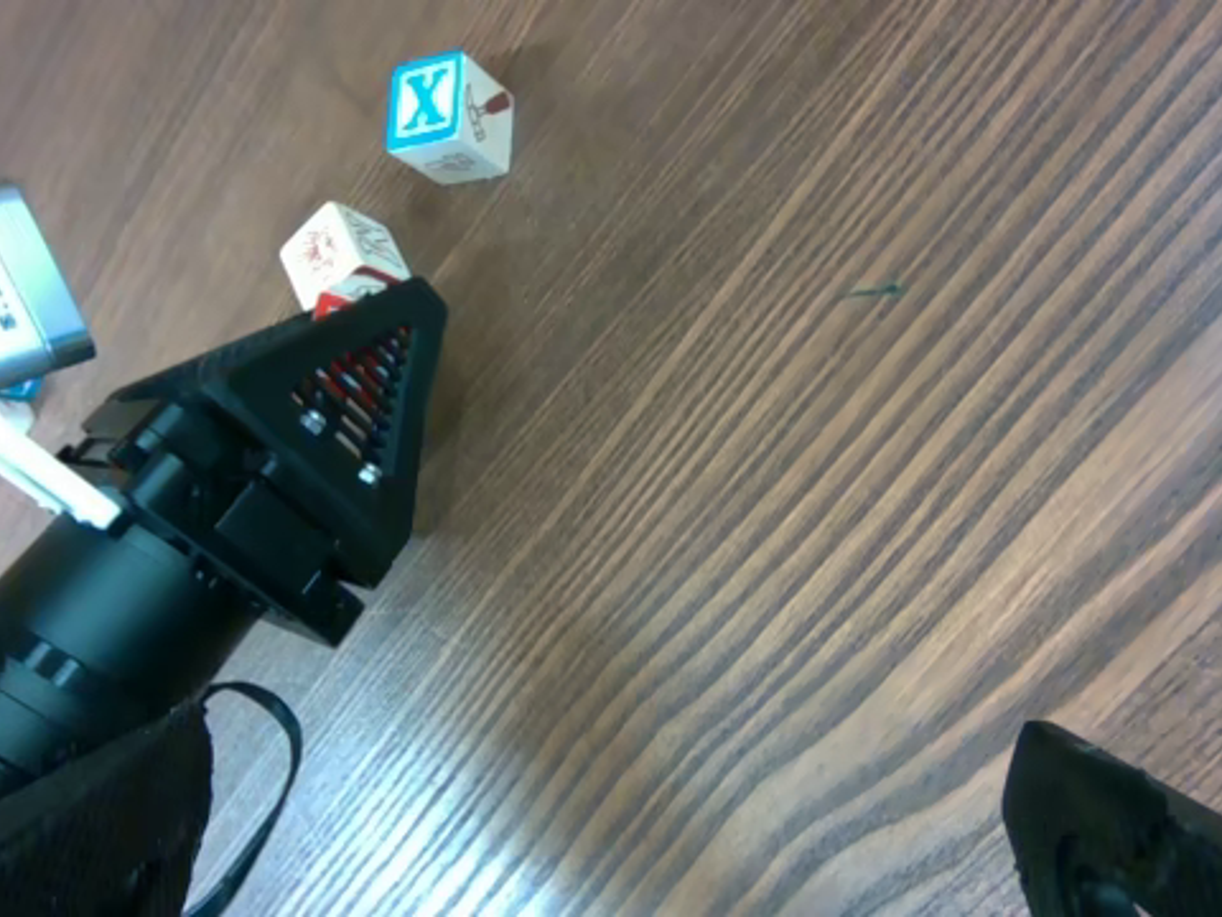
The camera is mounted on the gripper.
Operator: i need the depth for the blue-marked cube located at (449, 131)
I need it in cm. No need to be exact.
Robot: The camera is 26 cm from the blue-marked cube located at (449, 131).
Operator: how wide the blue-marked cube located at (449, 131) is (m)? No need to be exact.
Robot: Probably around 0.04 m.
